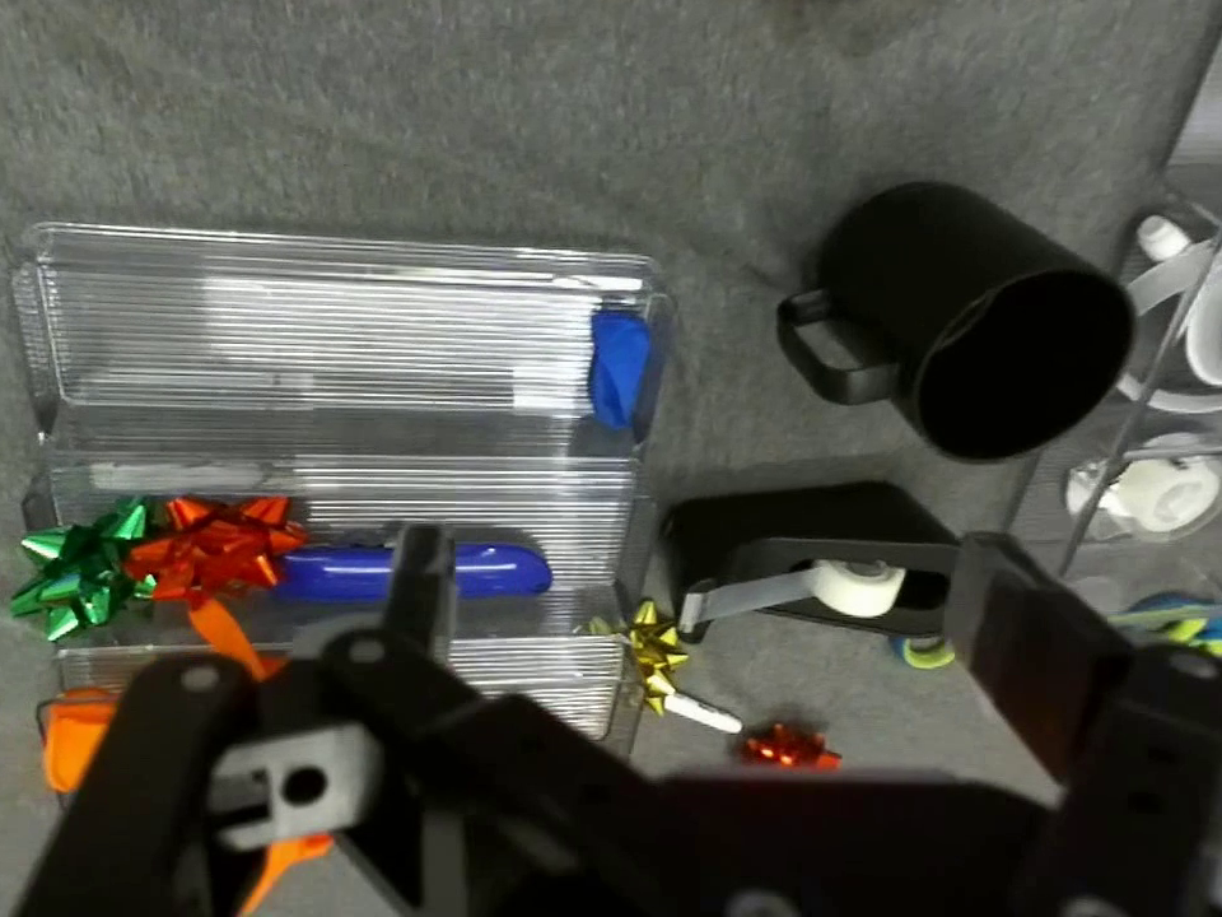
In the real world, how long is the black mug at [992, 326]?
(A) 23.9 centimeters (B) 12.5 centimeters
(B)

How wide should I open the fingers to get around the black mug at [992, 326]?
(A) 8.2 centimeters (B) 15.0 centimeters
(A)

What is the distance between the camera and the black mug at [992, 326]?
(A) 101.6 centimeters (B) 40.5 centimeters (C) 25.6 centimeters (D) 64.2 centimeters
(B)

